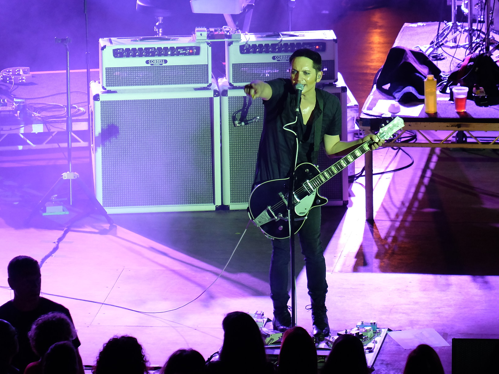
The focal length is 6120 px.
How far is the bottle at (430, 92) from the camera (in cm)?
3669.6
